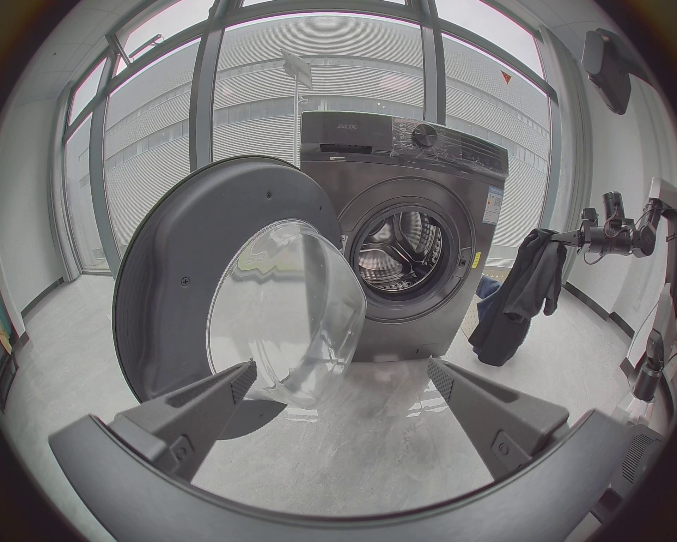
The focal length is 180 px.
The camera sees the spot at pixel [351, 385] at a depth of 62.3 cm.
Measured from the camera, the spot at pixel [233, 323] is 18.3 cm away.
The distance separating the spot at pixel [455, 270] and the spot at pixel [396, 430] is roughly 55.4 cm.
The camera is separated from the spot at pixel [278, 196] by 21.2 cm.
